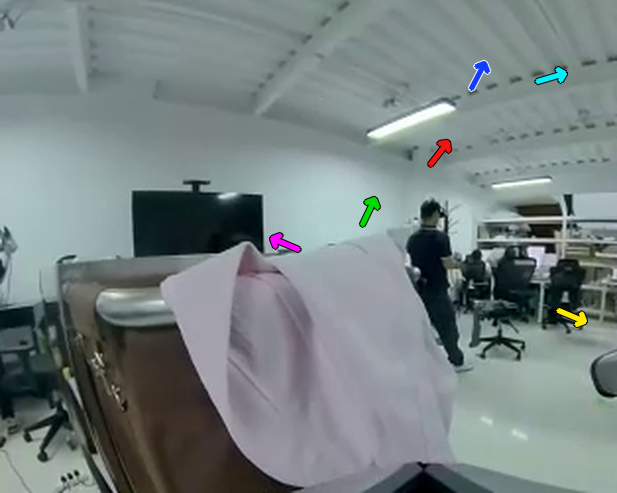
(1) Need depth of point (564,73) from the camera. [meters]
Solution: 1.95
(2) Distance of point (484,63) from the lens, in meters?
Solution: 2.31
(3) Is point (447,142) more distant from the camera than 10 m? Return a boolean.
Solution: false
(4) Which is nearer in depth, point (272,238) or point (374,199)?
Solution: point (272,238)
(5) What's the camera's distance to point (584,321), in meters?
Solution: 3.21
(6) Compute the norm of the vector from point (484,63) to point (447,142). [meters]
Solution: 2.14
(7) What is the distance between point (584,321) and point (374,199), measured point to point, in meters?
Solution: 3.96
